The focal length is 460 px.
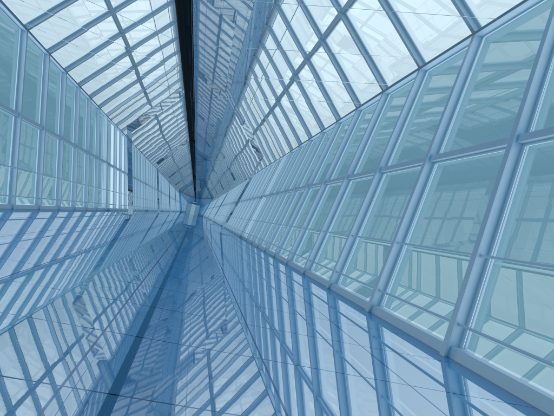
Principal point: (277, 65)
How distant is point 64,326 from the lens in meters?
2.77

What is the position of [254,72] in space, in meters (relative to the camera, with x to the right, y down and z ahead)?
(-0.48, 0.16, 9.88)

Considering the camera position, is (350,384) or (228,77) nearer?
(350,384)

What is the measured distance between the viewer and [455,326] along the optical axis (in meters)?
4.30

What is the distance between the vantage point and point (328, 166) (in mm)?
27594

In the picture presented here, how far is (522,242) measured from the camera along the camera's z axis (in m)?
38.2

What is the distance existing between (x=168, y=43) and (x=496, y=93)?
135 feet

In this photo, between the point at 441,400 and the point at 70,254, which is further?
the point at 70,254

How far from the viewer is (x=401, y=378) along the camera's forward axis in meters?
3.17

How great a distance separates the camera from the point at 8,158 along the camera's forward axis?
26883 millimetres

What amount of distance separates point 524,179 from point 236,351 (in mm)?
44363

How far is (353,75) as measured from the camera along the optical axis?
10079mm

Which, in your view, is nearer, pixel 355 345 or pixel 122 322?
pixel 122 322

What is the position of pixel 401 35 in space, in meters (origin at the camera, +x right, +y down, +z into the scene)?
(2.11, -0.50, 7.80)

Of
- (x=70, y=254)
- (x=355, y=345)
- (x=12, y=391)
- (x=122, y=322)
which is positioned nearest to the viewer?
(x=12, y=391)

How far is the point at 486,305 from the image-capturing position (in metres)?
34.6

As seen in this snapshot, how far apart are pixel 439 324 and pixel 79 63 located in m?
30.4

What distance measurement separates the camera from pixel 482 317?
34.2 metres

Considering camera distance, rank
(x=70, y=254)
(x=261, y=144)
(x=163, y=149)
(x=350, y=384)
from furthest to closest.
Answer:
(x=163, y=149) → (x=261, y=144) → (x=70, y=254) → (x=350, y=384)

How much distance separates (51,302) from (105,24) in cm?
656

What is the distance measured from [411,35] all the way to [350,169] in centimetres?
420

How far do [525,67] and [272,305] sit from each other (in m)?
47.4

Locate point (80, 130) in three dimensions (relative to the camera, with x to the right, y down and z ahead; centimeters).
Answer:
(-1378, 457, 3219)
